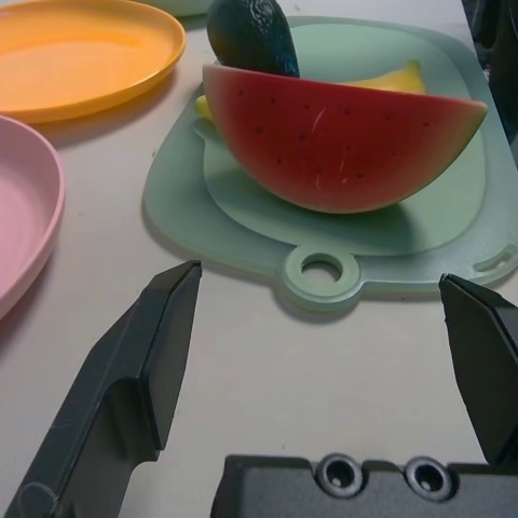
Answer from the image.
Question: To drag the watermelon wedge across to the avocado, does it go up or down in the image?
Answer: up

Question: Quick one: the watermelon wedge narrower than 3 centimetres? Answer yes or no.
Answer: no

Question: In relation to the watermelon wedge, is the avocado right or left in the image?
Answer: left

